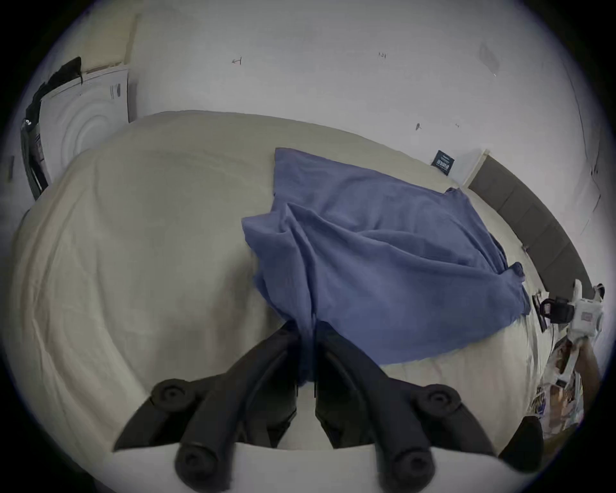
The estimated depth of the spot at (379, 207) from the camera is twenty-six centimetres.
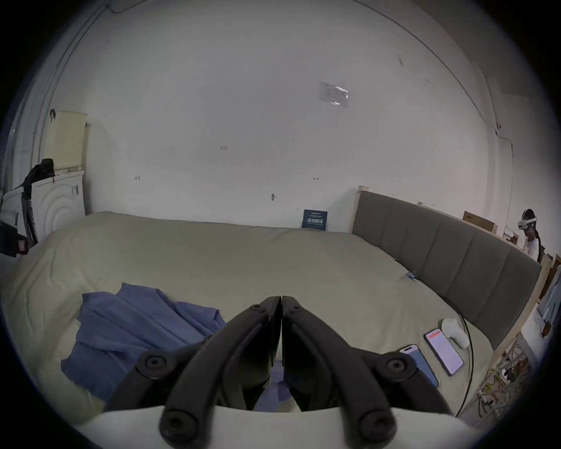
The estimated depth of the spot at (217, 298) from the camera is thirty-nine centimetres.
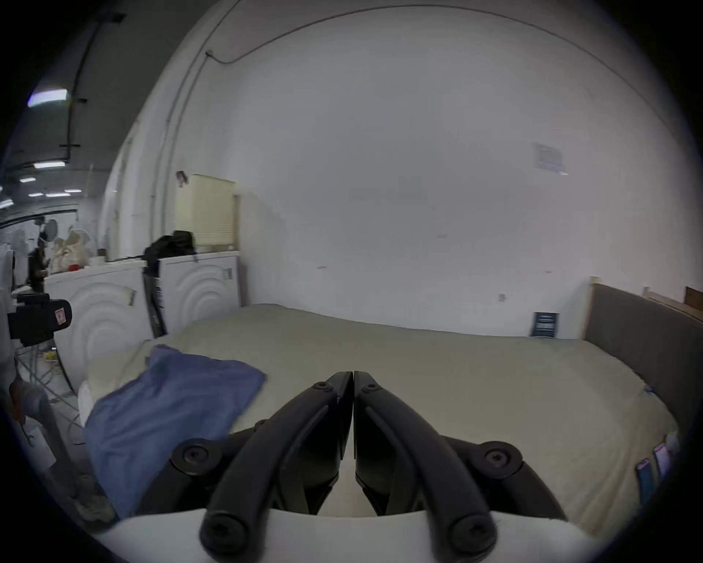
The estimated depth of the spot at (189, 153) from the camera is one hundred thirty-four centimetres.
